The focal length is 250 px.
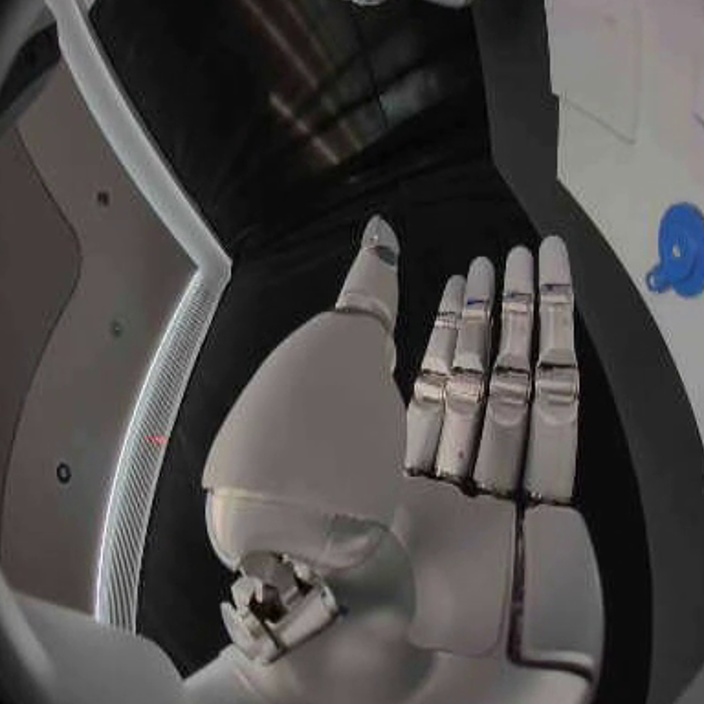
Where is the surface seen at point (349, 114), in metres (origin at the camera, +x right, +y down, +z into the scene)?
(-0.032, -0.763, 0.826)

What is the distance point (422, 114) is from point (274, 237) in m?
0.975

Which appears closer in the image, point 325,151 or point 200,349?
point 325,151

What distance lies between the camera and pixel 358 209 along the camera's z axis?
1.110 metres

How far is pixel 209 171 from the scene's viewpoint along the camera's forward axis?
1.119m

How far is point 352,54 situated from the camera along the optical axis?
2.058ft

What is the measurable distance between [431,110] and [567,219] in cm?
75.3

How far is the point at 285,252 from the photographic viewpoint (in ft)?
4.262

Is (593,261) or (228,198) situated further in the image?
(228,198)

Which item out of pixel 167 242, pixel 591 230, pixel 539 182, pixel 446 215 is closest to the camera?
pixel 591 230

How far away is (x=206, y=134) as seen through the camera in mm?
946

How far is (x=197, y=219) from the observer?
133.5cm

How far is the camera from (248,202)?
49.79 inches

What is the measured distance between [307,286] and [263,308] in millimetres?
281

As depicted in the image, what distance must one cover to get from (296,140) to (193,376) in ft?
4.019

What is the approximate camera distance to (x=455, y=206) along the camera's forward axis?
85.4 cm

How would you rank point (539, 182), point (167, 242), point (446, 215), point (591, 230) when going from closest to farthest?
point (591, 230), point (539, 182), point (446, 215), point (167, 242)

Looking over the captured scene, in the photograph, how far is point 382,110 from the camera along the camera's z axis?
79.2 centimetres

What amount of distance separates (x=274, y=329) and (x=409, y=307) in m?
0.639

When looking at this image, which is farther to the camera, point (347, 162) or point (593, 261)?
point (347, 162)

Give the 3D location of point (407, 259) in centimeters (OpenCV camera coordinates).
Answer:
(20.3, -27.3, 87.4)

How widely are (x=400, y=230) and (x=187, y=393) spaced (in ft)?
4.686

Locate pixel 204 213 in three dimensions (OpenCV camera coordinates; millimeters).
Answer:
(-974, -690, 1370)
